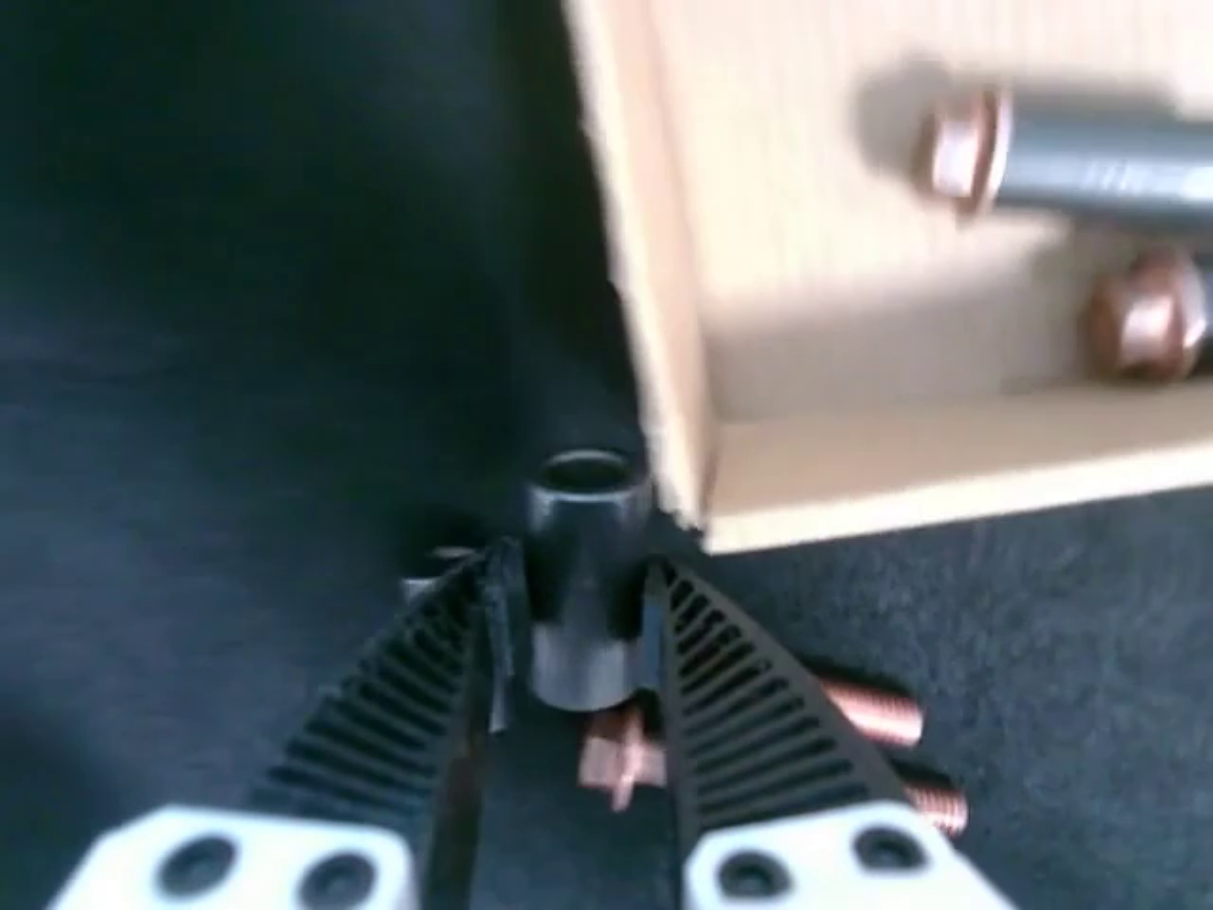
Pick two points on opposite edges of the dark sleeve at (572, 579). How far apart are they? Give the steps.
True span ≈ 1.7 cm
Opposite edges: (526, 578), (642, 582)
Span in pixels = √((642 - 526)² + (582 - 578)²) = 116 px
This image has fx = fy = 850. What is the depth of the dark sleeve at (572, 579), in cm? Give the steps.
Depth = focal length · true span / span in pixels = 850 · 1.7 / 116 = 12.5 cm
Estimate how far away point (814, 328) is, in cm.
15.4
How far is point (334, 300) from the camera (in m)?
0.17
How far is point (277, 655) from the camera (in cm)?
19.6
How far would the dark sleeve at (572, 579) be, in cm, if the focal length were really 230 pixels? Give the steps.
Depth = focal length · true span / span in pixels = 230 · 1.7 / 116 = 3.4 cm
